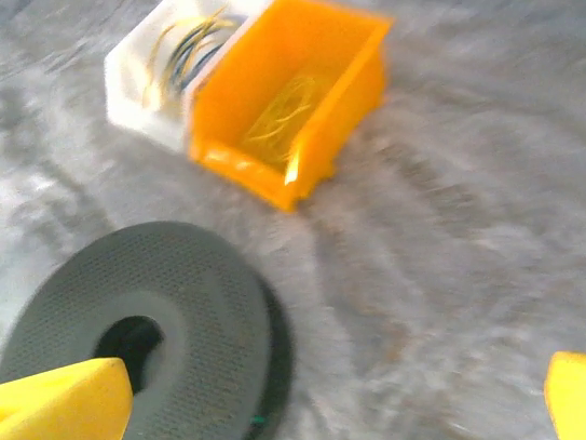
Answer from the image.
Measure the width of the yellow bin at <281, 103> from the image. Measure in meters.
0.130
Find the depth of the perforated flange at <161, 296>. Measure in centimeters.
29.5
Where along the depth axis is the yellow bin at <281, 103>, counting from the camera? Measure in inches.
16.8
